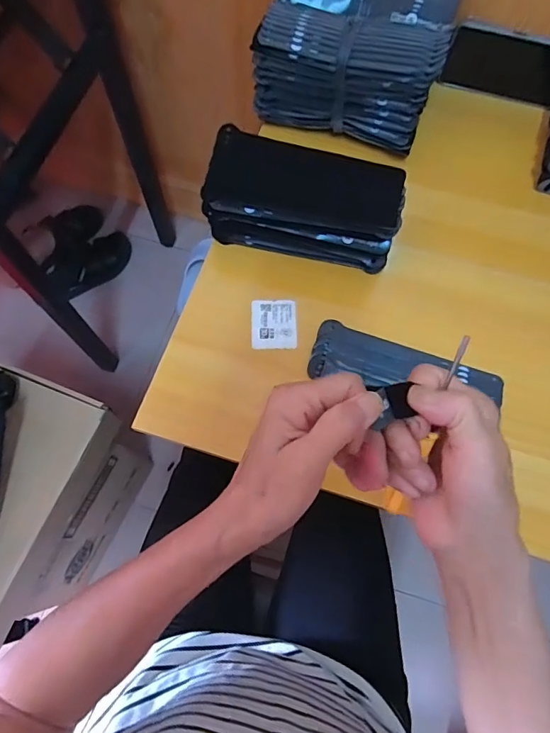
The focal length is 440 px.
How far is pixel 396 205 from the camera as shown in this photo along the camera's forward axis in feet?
1.53

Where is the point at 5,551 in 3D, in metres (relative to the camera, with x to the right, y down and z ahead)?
(-0.325, 0.224, 0.535)

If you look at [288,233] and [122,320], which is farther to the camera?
[122,320]

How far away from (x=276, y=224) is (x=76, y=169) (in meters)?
0.95

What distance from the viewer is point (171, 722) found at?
0.937 feet

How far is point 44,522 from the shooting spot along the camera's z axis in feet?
1.81

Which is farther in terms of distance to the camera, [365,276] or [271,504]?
[365,276]

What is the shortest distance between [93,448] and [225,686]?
354 mm

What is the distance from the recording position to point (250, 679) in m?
0.36

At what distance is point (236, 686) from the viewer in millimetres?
346

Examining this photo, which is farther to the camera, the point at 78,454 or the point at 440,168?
the point at 440,168

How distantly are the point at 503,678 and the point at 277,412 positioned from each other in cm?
20.7

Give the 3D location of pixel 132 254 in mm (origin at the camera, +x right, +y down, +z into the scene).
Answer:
(-357, -279, 1109)

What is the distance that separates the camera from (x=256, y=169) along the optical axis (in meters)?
0.47

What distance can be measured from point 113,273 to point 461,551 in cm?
103.6

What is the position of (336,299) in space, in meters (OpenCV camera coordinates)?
(0.077, -0.084, 0.557)

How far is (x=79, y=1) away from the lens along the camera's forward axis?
0.61m

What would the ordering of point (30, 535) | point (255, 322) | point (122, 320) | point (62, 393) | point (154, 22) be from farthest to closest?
point (122, 320)
point (154, 22)
point (62, 393)
point (30, 535)
point (255, 322)

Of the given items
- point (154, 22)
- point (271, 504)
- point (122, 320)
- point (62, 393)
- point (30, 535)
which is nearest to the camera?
point (271, 504)

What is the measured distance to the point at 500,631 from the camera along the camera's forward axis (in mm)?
254

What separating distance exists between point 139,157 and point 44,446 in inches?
23.18

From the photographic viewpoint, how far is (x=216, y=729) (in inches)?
11.13
